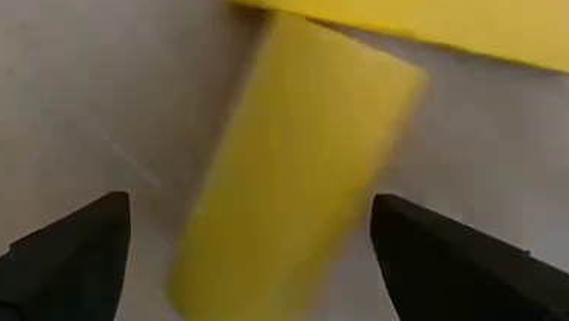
Operator: Estimate how far from the lens pixel (274, 55) is. Give it in cm. A rough figure will do. Just the number.
Robot: 9
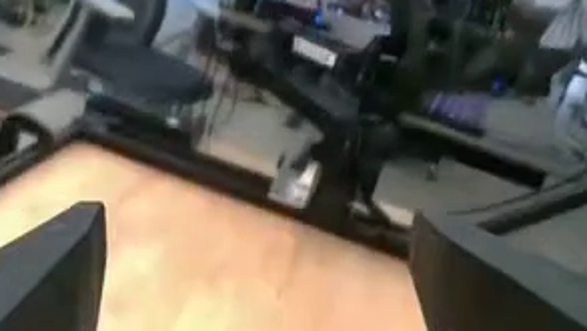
Operator: Estimate how far from the lens pixel (465, 65) is. Give it in cm. A rough figure will do. Just the number.
Robot: 72
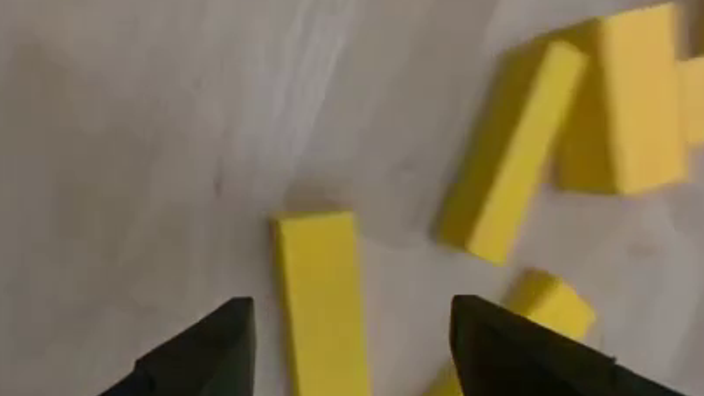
Operator: Estimate how far from the lens pixel (474, 70) is. Give it in cm. A rough figure will do. Just the number.
Robot: 22
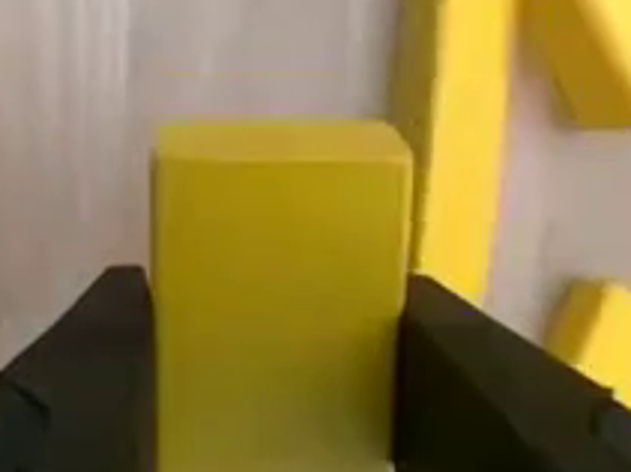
Operator: Estimate how far from the lens pixel (506, 288) is. Give it in cm. A rough figure will do. Just the number.
Robot: 22
